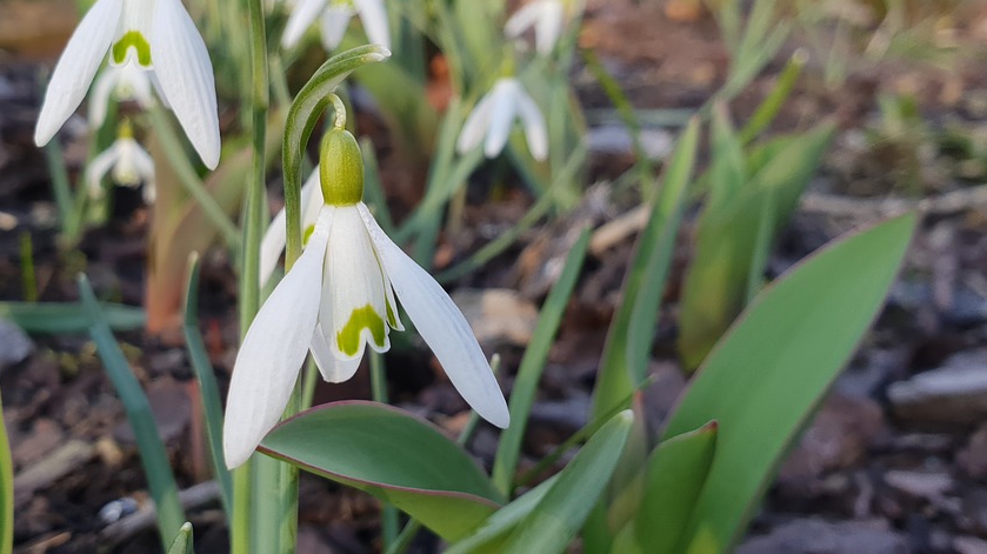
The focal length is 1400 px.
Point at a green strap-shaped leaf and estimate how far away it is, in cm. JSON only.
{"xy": [387, 462], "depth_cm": 15.4}
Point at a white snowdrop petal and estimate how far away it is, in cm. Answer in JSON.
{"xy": [274, 353], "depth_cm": 13.3}
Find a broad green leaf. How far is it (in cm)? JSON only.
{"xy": [645, 281], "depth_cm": 21.4}
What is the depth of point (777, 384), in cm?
18.8
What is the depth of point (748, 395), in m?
0.19
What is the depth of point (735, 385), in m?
0.19
